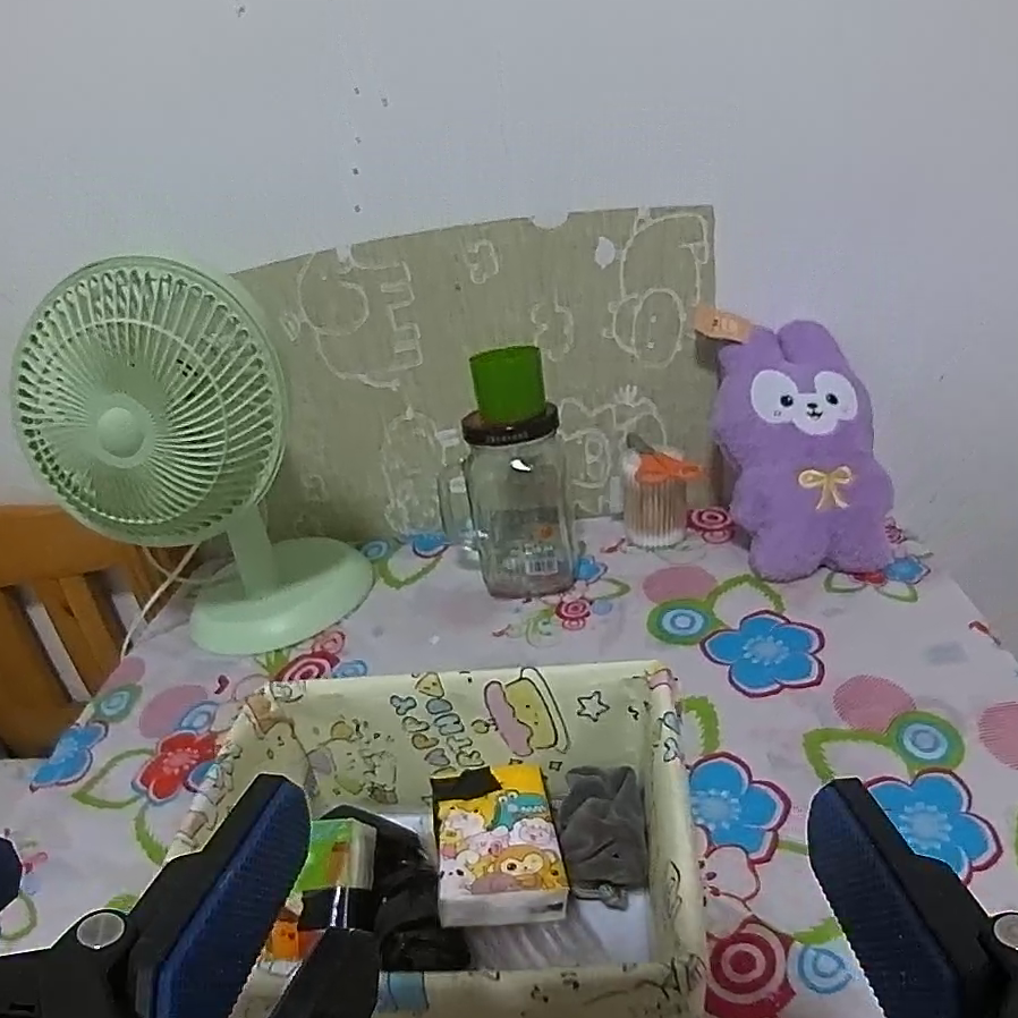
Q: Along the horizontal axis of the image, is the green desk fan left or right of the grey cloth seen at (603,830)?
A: left
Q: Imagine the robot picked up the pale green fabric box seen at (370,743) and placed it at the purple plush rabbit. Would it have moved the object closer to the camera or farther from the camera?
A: farther
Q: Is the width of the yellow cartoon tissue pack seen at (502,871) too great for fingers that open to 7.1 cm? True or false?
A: false
